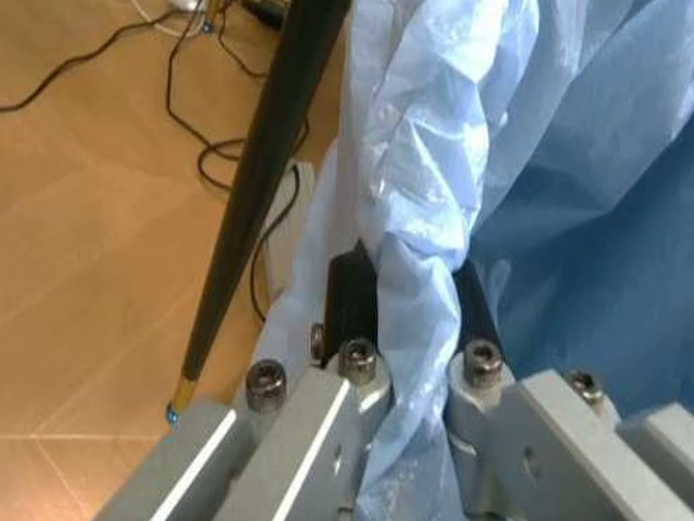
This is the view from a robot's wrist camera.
Operator: From where this photo was taken, how far away is the spot at pixel (86, 203)?
Robot: approx. 815 millimeters
Operator: In terms of distance to the camera, which is greater: the spot at pixel (428, 114) or the spot at pixel (151, 132)?
Robot: the spot at pixel (151, 132)
Operator: Does the gap between the lens and the spot at pixel (45, 84) exceed 2000 millimeters?
Robot: no
